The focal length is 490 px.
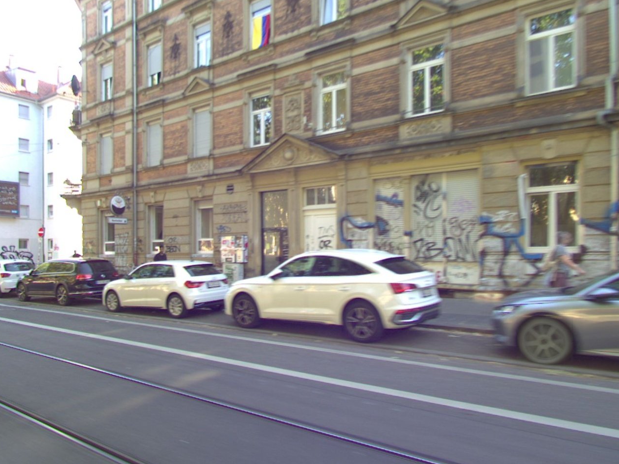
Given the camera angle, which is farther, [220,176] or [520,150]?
[220,176]

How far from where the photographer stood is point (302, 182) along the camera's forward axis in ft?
57.1

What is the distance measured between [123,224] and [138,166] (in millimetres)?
2794

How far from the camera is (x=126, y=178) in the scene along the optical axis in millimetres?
22811

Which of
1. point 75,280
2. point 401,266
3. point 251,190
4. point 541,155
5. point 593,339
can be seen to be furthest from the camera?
point 251,190

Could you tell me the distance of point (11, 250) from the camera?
121 ft

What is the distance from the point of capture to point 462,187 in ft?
48.3

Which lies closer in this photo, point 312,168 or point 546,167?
point 546,167

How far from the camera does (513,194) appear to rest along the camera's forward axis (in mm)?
13694

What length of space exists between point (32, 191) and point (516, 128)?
37940mm

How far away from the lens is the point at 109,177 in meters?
23.6

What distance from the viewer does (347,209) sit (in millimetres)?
16355

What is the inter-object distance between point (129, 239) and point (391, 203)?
1306 centimetres

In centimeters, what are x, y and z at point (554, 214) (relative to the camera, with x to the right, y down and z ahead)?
(767, -52, 1667)

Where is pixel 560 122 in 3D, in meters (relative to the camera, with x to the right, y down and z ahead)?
(6.05, -2.59, 12.94)

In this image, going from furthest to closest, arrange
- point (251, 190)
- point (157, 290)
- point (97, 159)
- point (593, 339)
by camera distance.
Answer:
1. point (97, 159)
2. point (251, 190)
3. point (157, 290)
4. point (593, 339)

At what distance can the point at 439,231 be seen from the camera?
15.0 meters

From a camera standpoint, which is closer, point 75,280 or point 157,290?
point 157,290

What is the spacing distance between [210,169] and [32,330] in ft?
37.5

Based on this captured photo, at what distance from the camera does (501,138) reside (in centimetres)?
1388

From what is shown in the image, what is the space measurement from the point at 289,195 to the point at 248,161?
2425mm

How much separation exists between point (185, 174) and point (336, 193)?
654cm

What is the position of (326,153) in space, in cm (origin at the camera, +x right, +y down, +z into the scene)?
(51, -251, 1648)
